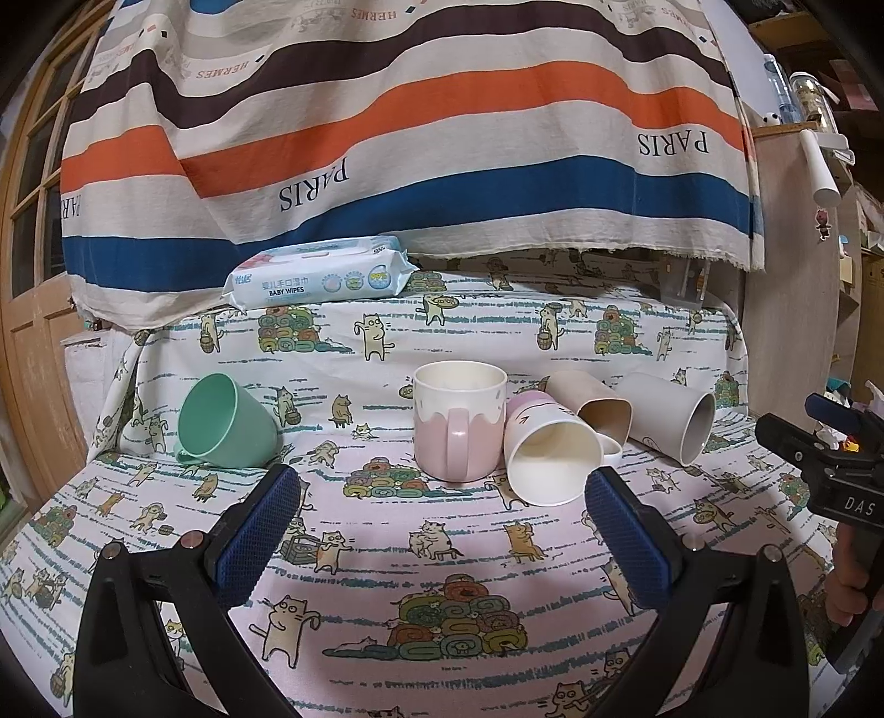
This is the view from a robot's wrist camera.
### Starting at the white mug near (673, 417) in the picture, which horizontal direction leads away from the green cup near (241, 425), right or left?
right

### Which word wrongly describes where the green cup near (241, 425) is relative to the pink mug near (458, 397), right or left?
right

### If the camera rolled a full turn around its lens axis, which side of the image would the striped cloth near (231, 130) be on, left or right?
left

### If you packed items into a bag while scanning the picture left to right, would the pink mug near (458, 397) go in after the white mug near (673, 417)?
no

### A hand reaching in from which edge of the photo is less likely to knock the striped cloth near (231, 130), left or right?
right

